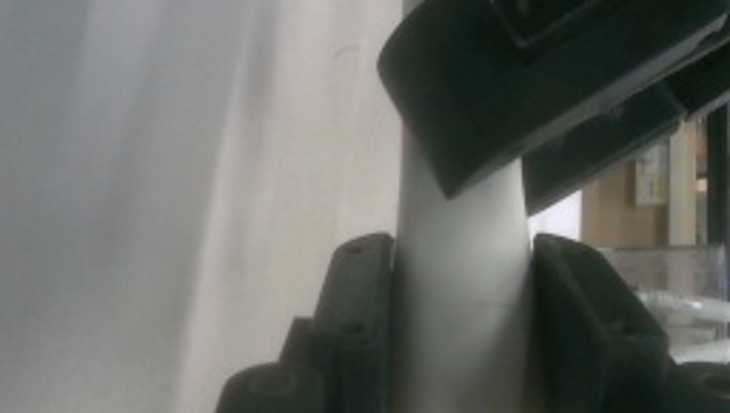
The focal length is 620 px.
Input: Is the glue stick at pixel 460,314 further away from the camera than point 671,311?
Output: nope
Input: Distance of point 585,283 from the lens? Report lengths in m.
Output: 0.076 m
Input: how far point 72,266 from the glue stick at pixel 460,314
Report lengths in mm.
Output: 61 mm
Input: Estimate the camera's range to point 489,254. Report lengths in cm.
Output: 8.3 cm
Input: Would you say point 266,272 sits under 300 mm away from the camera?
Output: yep
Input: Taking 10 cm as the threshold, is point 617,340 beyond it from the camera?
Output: nope
